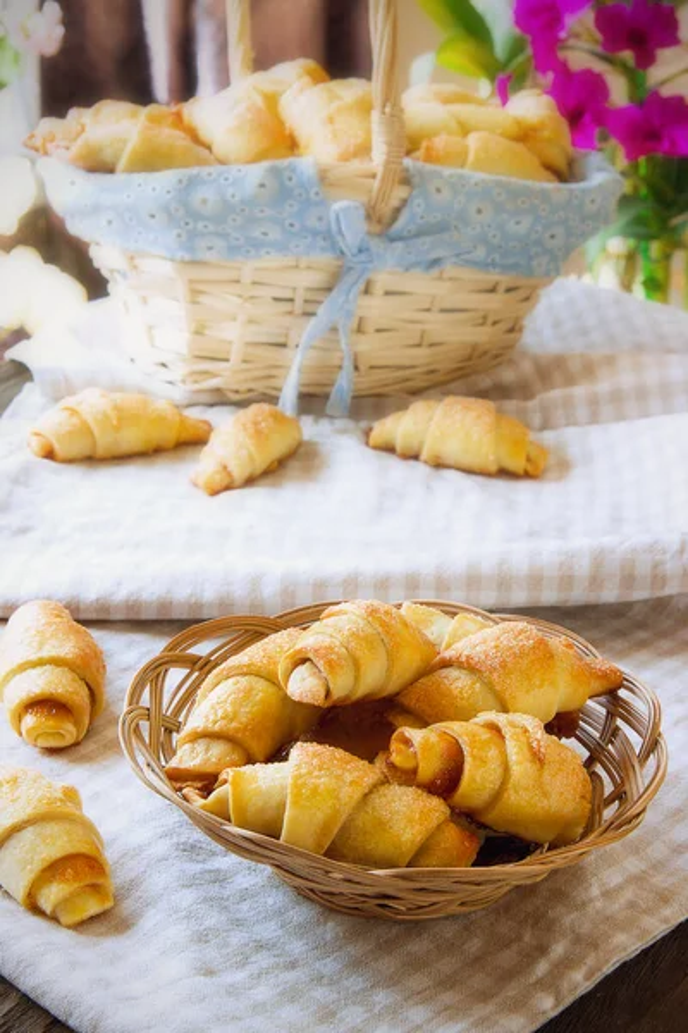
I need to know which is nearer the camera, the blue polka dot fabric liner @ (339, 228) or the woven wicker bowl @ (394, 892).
the woven wicker bowl
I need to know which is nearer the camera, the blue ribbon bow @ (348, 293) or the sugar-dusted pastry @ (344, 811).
the sugar-dusted pastry
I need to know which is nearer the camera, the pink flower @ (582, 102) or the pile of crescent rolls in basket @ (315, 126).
the pile of crescent rolls in basket
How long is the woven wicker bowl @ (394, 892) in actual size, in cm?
approx. 19.0 cm
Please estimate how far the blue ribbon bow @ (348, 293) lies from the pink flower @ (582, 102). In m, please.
approx. 0.283 m
